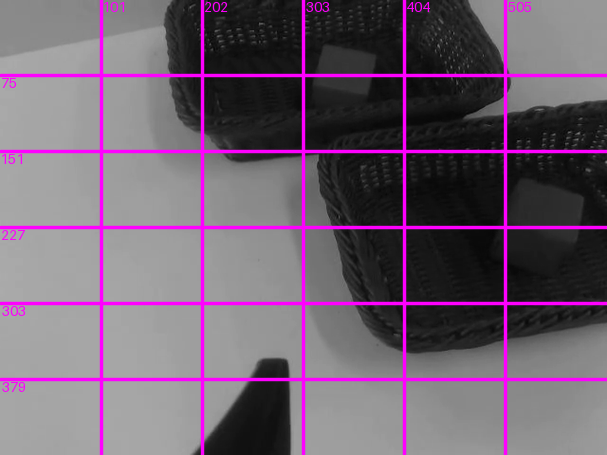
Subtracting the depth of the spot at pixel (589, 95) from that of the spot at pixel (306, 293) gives -151 millimetres.
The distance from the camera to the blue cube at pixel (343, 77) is 507 millimetres.
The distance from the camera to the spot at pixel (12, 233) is 479 millimetres.
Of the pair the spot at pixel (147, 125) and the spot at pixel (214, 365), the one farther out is the spot at pixel (147, 125).
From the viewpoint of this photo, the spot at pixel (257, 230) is 490 millimetres away.
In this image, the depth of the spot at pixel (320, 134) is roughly 503 millimetres.
